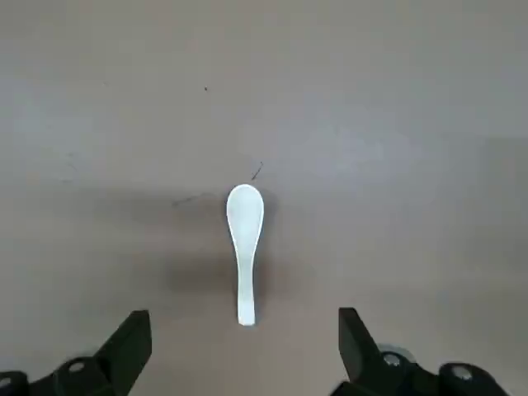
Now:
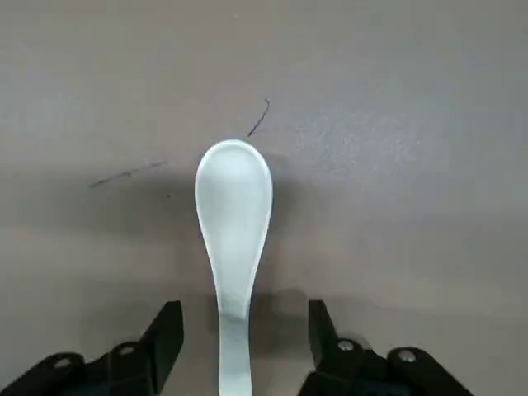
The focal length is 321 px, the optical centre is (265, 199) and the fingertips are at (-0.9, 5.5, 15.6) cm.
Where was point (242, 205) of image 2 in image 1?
[249, 214]
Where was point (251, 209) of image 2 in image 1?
[253, 216]
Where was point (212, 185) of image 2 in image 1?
[234, 205]
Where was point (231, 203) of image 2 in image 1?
[243, 213]
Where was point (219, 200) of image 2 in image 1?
[237, 212]
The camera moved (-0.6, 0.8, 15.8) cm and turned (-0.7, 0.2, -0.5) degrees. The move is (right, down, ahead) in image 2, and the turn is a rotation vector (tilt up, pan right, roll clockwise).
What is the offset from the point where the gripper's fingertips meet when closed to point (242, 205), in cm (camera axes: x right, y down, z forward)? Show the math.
In image 1: (249, 214)
Lens distortion: small
With the camera's turn undone = (249, 214) rotated by (0.7, -0.2, 0.5) degrees = (248, 210)
Parallax in x = 248 − 242 = 6 px, too small to triangulate
Depth ≈ 14.6 cm
Right of the camera = (x − centre x) × depth / focal length = (242 − 265) × 14.6 / 321 = -1.0 cm
Down from the camera = (y − centre y) × depth / focal length = (205 − 199) × 14.6 / 321 = 0.3 cm
Offset = (right, down, depth) − fingertips = (-1.0, 0.3, 14.6) − (-0.9, 5.5, 15.6) = (-0.1, -5.2, -1.0) cm
Between the fingers? no
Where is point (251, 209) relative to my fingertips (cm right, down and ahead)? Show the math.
In image 1: (253, 216)
Lens distortion: small
With the camera's turn undone = (253, 216) rotated by (0.7, -0.2, 0.5) degrees = (252, 212)
Parallax in y = 212 − 209 = 3 px, too small to triangulate
Depth ≈ 14.6 cm
Right of the camera = (x − centre x) × depth / focal length = (251 − 265) × 14.6 / 321 = -0.6 cm
Down from the camera = (y − centre y) × depth / focal length = (209 − 199) × 14.6 / 321 = 0.5 cm
Offset = (right, down, depth) − fingertips = (-0.6, 0.5, 14.6) − (-0.9, 5.5, 15.6) = (0.3, -5.0, -1.0) cm
Between the fingers? no
